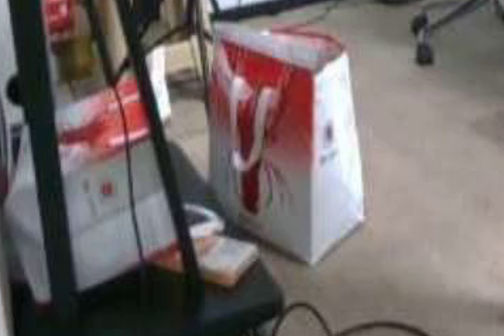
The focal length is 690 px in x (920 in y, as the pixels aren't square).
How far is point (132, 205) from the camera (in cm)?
108.6
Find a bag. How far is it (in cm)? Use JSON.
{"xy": [287, 180], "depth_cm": 130.6}
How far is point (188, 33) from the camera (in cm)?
213.9
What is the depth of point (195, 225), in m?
1.25
